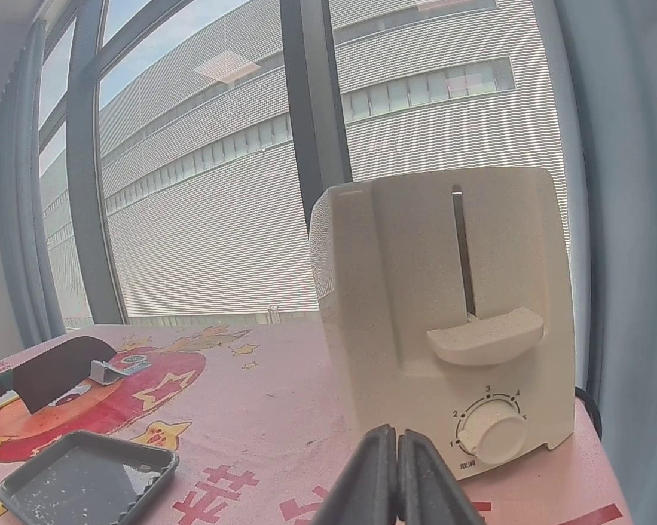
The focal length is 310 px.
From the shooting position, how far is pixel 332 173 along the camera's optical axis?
78.4 cm

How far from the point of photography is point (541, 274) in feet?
0.409

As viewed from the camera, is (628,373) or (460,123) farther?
(460,123)

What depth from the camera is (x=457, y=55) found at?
0.636 meters

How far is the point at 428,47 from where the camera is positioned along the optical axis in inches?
26.30

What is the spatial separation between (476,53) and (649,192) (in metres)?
0.531

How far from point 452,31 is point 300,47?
39.0cm

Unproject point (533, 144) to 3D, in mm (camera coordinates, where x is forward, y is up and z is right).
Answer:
(587, 282, 459)

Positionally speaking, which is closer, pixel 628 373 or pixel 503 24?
pixel 628 373

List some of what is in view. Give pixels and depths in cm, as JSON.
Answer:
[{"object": "dial", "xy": [493, 435], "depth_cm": 11.3}]

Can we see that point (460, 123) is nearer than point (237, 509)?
No

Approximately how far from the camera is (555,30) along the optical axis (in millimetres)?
353

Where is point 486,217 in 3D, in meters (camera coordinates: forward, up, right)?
(0.125, 0.021, 0.069)

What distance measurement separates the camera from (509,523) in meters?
0.098

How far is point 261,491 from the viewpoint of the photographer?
0.538 ft

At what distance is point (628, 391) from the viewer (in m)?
0.350

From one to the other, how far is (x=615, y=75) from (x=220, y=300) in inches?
49.37

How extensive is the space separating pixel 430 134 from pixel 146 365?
75.0 cm
